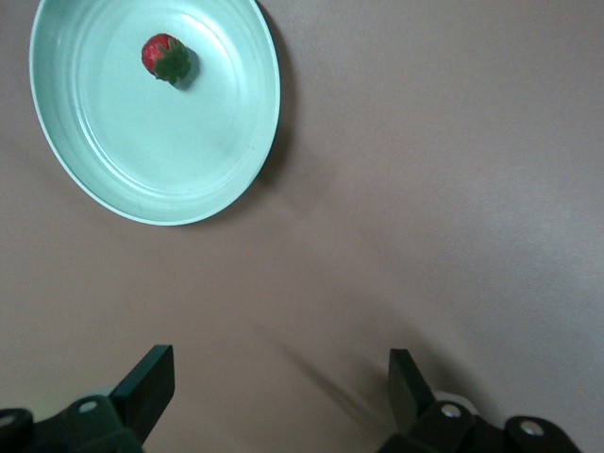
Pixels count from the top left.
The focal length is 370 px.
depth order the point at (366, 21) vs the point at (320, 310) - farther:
the point at (320, 310)
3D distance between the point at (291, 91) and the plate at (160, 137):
11.2 cm
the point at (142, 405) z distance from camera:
12.2 cm
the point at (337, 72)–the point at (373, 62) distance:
2.5 cm
